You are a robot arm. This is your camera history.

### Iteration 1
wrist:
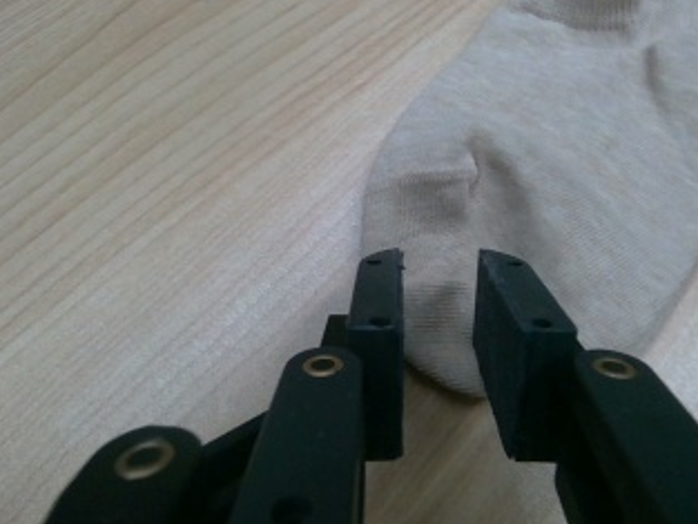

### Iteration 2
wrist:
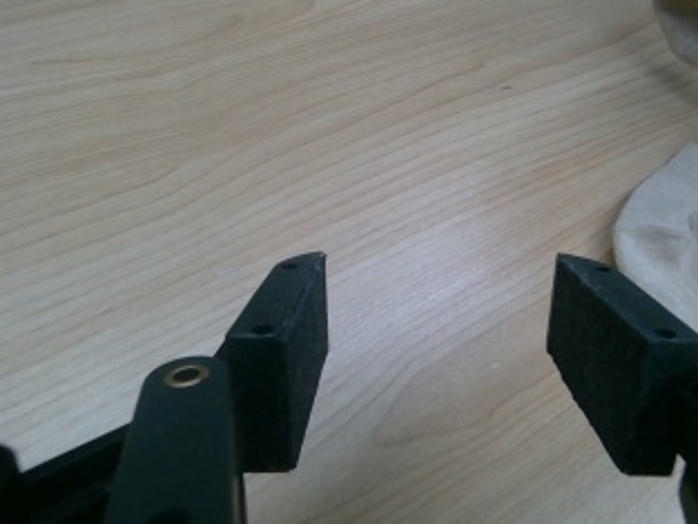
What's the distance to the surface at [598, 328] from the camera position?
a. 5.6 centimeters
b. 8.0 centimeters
b.

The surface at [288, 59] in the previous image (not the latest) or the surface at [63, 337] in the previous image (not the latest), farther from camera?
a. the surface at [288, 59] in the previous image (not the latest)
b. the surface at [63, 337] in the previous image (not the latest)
a.

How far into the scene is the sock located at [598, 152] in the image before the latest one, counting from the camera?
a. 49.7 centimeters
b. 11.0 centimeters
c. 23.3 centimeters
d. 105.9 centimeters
b.

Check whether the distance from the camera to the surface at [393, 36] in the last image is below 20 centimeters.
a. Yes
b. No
b.

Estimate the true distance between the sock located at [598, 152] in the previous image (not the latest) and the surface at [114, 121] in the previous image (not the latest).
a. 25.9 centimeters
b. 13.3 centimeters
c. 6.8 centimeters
b.

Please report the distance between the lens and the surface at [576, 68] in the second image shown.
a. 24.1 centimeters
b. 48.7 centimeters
a.

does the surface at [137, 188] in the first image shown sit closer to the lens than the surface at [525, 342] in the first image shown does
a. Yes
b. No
b.

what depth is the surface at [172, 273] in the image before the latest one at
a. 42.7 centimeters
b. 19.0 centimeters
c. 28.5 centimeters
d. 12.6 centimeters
d.

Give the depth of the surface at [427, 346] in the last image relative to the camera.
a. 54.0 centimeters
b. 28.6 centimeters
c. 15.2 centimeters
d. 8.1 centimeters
c.

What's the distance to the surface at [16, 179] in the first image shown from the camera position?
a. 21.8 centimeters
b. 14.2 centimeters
b.

